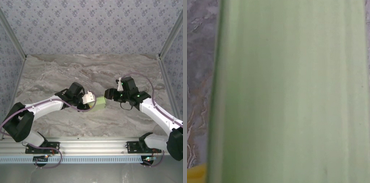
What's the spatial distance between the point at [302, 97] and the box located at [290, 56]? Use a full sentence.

The estimated distance from the box located at [290, 56] to the point at [302, 97] is 1.0 centimetres.

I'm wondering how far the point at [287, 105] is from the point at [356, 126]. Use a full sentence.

The segment joining the point at [356, 126] and the point at [287, 105] has a length of 1.8 centimetres.

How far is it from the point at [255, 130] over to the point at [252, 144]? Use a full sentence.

As the crow flies, the point at [255, 130] to the point at [252, 144] is 0.3 centimetres.

